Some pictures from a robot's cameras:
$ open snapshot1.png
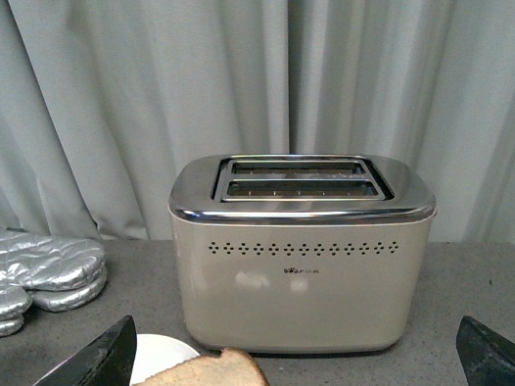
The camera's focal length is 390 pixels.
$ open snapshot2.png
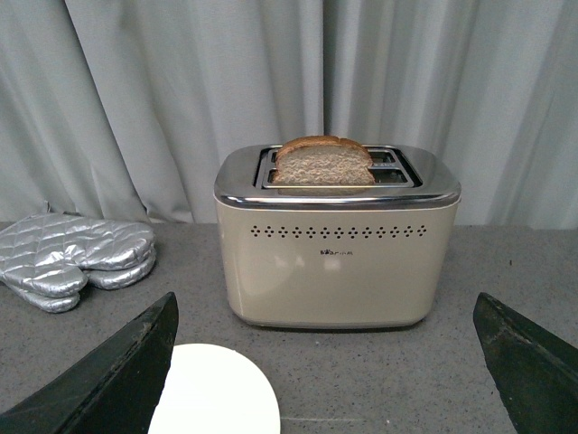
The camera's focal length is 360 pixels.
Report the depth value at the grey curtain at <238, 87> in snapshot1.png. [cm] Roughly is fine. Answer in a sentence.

The grey curtain at <238, 87> in snapshot1.png has a depth from the camera of 53 centimeters.

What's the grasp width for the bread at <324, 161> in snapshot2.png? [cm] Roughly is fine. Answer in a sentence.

The span of the bread at <324, 161> in snapshot2.png from edge to edge is 5 centimeters.

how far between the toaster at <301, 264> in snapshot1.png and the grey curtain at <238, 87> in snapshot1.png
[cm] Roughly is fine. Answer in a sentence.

The estimated distance from the grey curtain at <238, 87> in snapshot1.png to the toaster at <301, 264> in snapshot1.png is 29 centimeters.

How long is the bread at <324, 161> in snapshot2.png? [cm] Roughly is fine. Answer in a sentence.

The overall length of the bread at <324, 161> in snapshot2.png works out to 9 centimeters.

